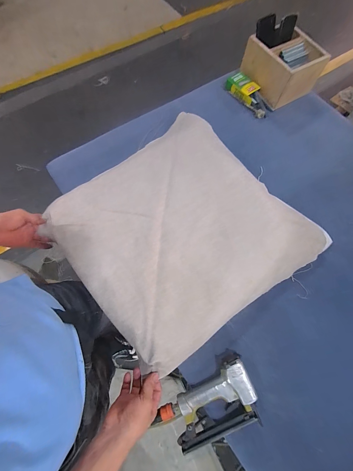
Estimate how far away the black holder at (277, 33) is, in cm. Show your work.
Opposite edges: (255, 30), (294, 30)
Real span: about 13.0 cm
Span in pixels = 294 - 255 = 39 px
Focal length: about 220 px
Distance from the camera = focal length * real span / span in pixels = 220 * 13.0 / 39 = 73.3 cm
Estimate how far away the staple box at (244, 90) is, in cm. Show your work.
Opposite edges: (227, 77), (253, 97)
Real span: about 11.8 cm
Span in pixels = sqrt((253 - 227)^2 + (97 - 77)^2) = 33 px
Distance from the camera = focal length * real span / span in pixels = 220 * 11.8 / 33 = 78.7 cm
